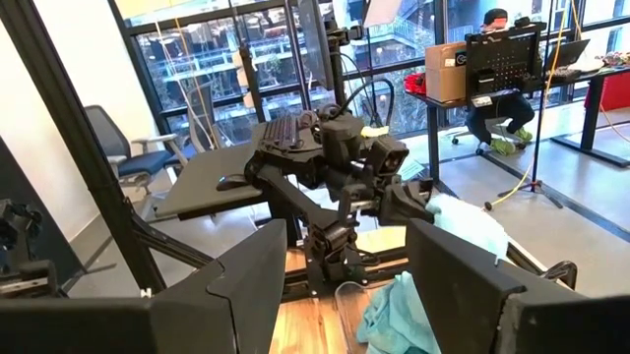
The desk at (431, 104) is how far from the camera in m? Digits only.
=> 2.36
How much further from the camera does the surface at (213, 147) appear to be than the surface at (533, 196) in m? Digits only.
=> 0.47
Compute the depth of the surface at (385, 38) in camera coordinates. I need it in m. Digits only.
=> 3.51
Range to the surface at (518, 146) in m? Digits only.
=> 3.12
